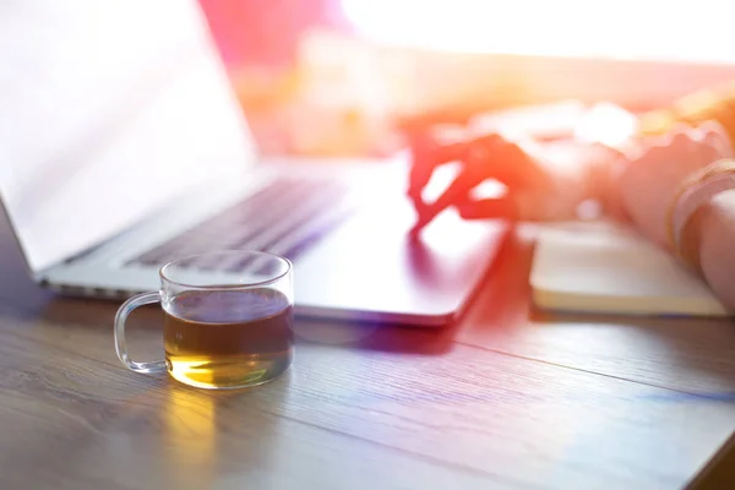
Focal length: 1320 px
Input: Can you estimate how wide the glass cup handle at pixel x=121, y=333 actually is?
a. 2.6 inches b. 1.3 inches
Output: b
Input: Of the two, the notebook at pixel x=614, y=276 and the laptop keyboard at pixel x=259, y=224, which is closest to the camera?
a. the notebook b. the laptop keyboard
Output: a
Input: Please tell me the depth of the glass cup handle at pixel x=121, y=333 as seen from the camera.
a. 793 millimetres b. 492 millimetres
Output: a
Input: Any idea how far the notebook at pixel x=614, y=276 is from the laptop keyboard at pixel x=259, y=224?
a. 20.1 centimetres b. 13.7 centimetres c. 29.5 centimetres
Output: c
